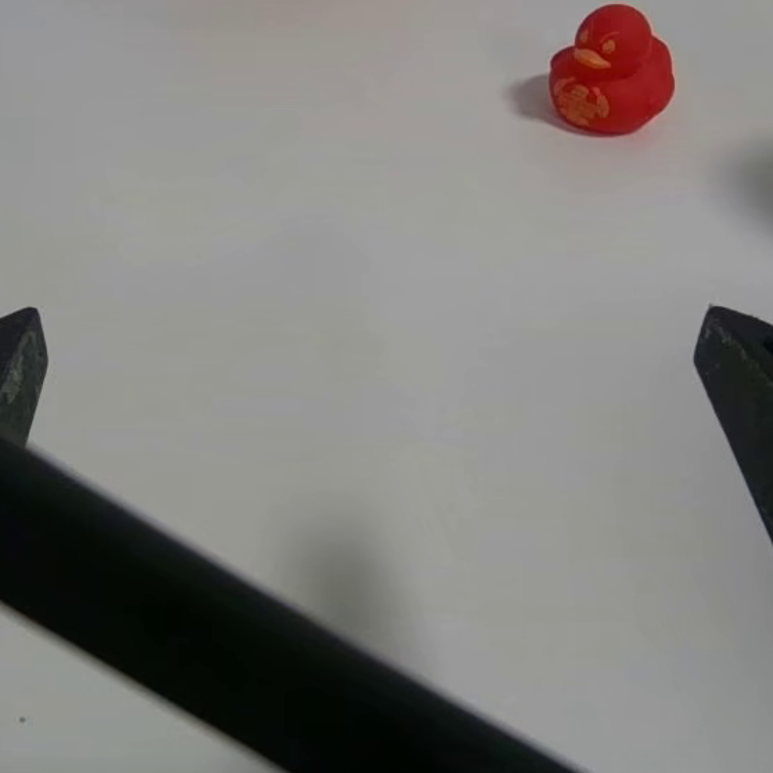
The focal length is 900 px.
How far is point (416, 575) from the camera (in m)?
0.199
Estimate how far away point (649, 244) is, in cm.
29.0
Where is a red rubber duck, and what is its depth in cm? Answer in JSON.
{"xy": [611, 82], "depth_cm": 32.0}
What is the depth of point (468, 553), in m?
0.204
